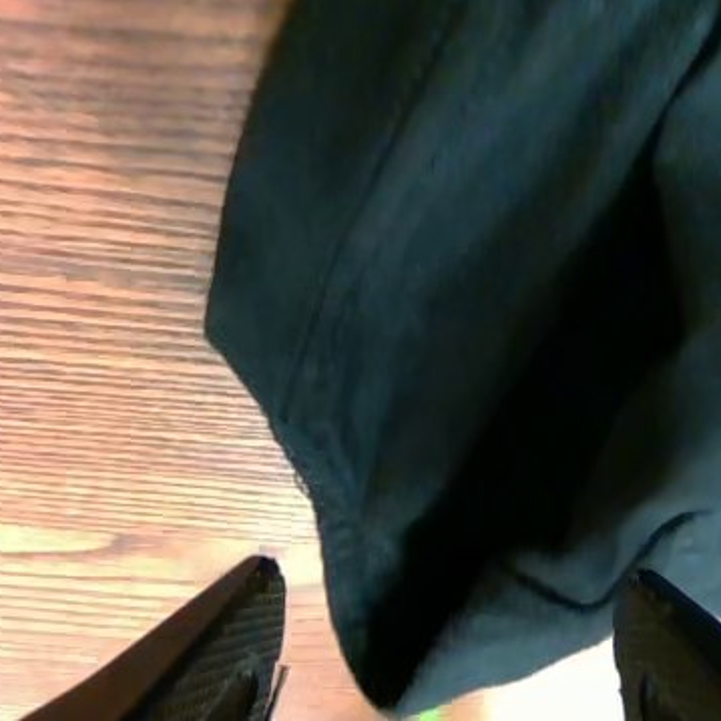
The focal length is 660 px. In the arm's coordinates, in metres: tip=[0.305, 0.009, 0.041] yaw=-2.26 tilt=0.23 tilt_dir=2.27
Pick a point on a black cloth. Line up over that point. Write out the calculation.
Black cloth: pixel (649, 312)
Going straight down, the gripper lands at: (459, 412)
Error right in the image: about 0.033 m
Error up in the image: about 0.022 m
Image right, in the arm's axes = (cos(yaw), sin(yaw)) = (cos(-2.26), sin(-2.26)) = (-0.636, -0.772)
Image up, in the arm's axes = (-sin(yaw), cos(yaw)) = (0.772, -0.636)
Move = error right * image right + error up * image up = 0.033 * (-0.636, -0.772) + 0.022 * (0.772, -0.636) = (-0.004, -0.039) m
New position = tip + move = (0.305, 0.009) + (-0.004, -0.039) = (0.301, -0.030) m
Distance to move = sqrt((-0.004)^2 + (-0.039)^2) = 0.039 m
Lined up already (within 0.02 m)? 0.039 >= 0.02, so no
